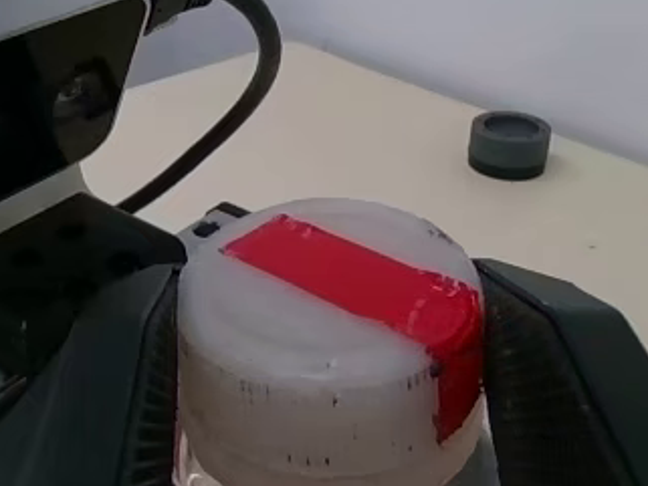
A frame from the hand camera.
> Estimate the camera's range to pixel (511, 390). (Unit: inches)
4 inches
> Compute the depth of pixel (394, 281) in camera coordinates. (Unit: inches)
4 inches
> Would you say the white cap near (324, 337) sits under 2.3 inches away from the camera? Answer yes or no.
No
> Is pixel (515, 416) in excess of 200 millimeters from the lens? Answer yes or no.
No
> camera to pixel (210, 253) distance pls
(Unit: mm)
105 millimeters
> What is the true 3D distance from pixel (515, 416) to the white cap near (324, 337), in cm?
2 centimeters
